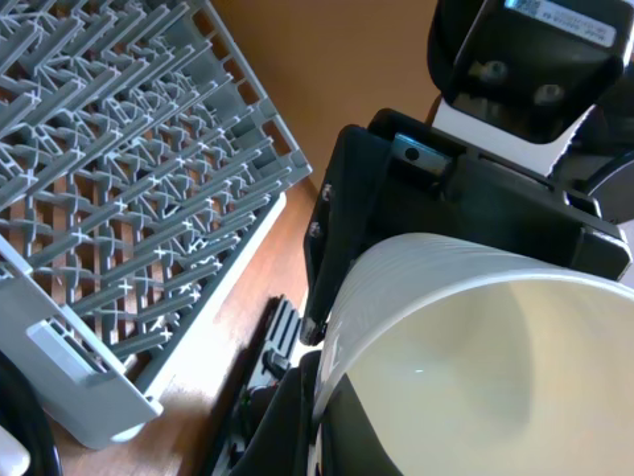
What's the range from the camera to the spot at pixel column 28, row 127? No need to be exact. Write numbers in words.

Forty-one centimetres.

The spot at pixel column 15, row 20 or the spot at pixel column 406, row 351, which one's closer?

The spot at pixel column 406, row 351.

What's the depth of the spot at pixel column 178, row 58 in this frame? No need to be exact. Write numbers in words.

Sixty centimetres.

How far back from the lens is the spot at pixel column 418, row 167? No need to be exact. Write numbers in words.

Sixteen centimetres.

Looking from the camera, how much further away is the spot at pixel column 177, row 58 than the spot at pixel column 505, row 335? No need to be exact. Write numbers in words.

Forty-seven centimetres.

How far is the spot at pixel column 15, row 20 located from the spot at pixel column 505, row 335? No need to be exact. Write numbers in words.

Fifty-four centimetres.

